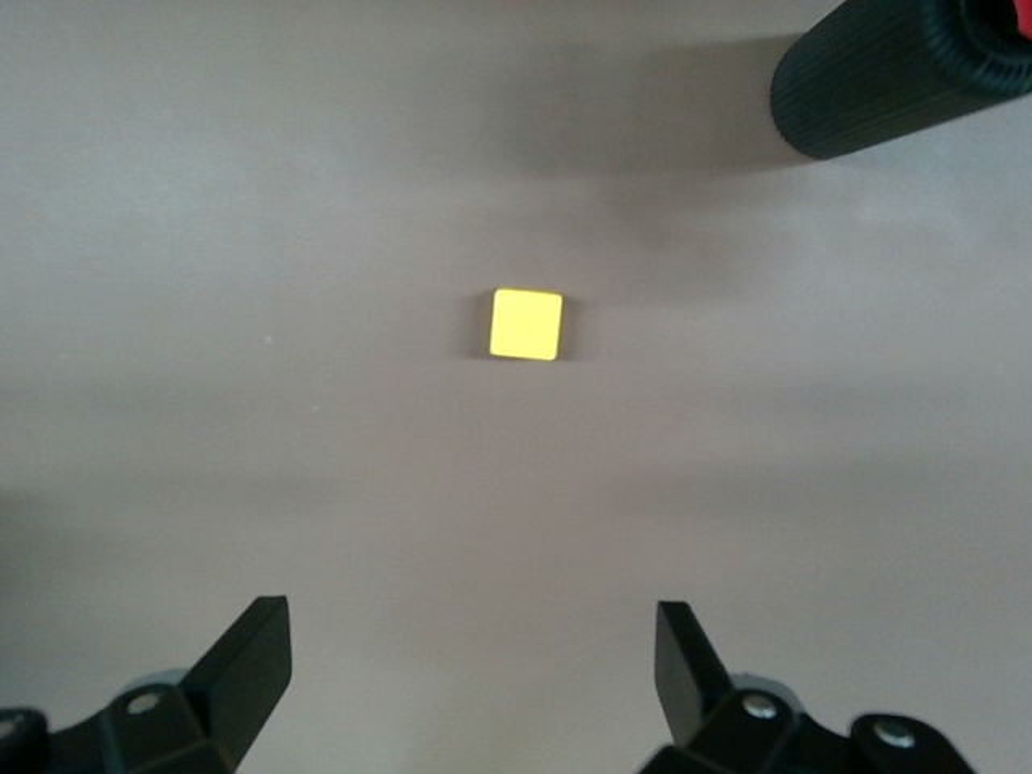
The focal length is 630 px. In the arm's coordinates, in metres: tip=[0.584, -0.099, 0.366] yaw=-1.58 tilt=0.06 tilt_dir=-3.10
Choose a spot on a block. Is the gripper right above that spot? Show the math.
Block: pixel (528, 323)
Where the gripper would land: (501, 385)
Gap right in the image ≈ 0.021 m
Gap up in the image ≈ 0.055 m
Image right, in the arm's axes = (cos(yaw), sin(yaw)) = (cos(-1.58), sin(-1.58)) = (-0.009, -1.000)
Image up, in the arm's axes = (-sin(yaw), cos(yaw)) = (1.000, -0.009)
Move = gap right × image right + gap up × image up = 0.021 × (-0.009, -1.000) + 0.055 × (1.000, -0.009) = (0.055, -0.021) m
New position = tip + move = (0.584, -0.099) + (0.055, -0.021) = (0.639, -0.120) m
Length of the move = √(0.055² + (-0.021)²) = 0.059 m
Lined up (within 0.02 m)? 0.059 ≥ 0.02, so no
